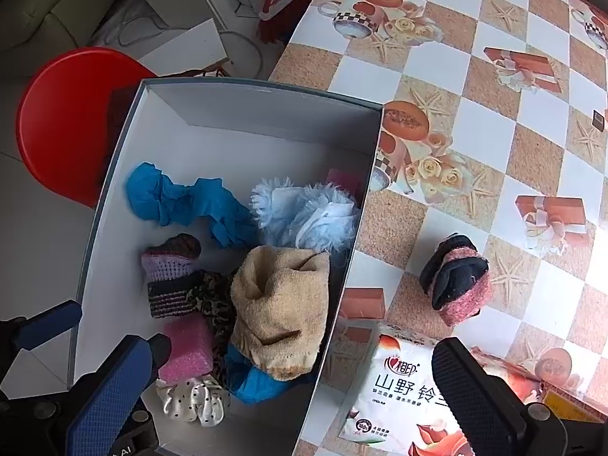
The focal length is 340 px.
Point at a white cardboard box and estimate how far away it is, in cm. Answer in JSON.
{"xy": [242, 132], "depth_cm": 33.2}
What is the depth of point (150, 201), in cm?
28.6
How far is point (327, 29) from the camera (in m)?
0.329
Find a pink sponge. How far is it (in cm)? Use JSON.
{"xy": [190, 335], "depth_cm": 26.4}
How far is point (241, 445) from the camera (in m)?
0.253
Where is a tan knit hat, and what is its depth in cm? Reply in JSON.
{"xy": [281, 286], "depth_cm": 18.5}
